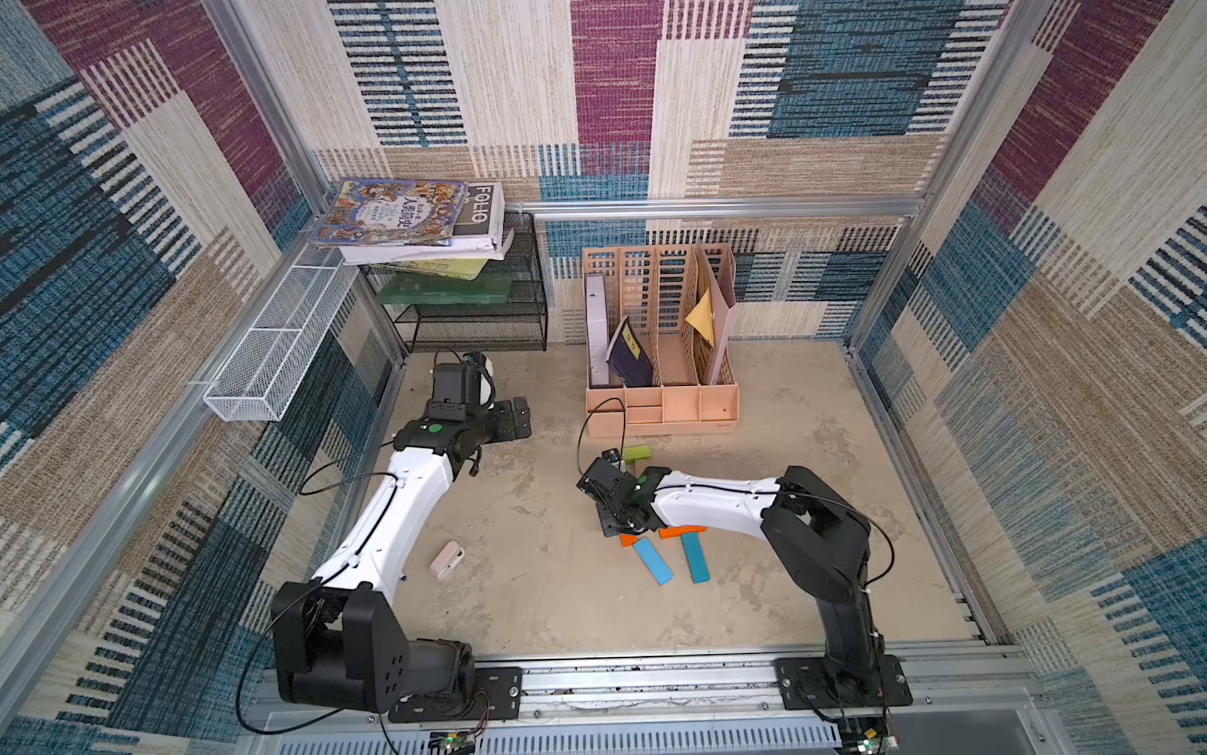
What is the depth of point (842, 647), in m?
0.72
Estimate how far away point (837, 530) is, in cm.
53.4
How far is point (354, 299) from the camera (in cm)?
108.1
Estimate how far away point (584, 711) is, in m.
0.74
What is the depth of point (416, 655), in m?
0.54
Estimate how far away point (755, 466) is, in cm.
101.1
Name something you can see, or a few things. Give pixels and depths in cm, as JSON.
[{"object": "teal building block", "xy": [698, 567], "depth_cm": 87.6}, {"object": "dark navy notebook", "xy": [627, 354], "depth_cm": 106.6}, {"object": "colourful illustrated book", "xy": [377, 212], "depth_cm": 82.9}, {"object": "white wire mesh basket", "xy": [263, 374], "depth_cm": 72.1}, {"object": "peach desk file organizer", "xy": [648, 333], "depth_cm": 123.8}, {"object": "pink folder in organizer", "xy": [718, 262], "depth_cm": 108.9}]
